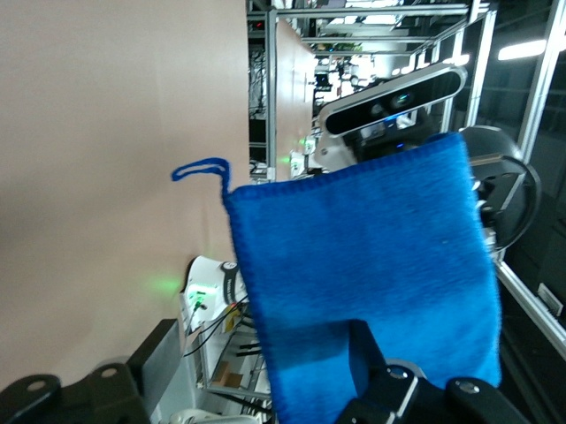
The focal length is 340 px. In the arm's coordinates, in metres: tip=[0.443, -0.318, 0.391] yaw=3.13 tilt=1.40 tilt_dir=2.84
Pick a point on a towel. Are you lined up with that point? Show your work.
Towel: at (363, 264)
Where the gripper would land, going straight down: (264, 345)
Error right in the image ≈ 0.013 m
Error up in the image ≈ 0.040 m
Image right, in the arm's axes = (cos(yaw), sin(yaw)) = (cos(3.13), sin(3.13)) = (-1.000, 0.012)
Image up, in the arm's axes = (-sin(yaw), cos(yaw)) = (-0.012, -1.000)
Move = error right × image right + error up × image up = 0.013 × (-1.000, 0.012) + 0.040 × (-0.012, -1.000) = (-0.013, -0.040) m
New position = tip + move = (0.443, -0.318) + (-0.013, -0.040) = (0.430, -0.358) m
Length of the move = √((-0.013)² + (-0.040)²) = 0.042 m
Lined up (within 0.02 m)? 0.042 ≥ 0.02, so no
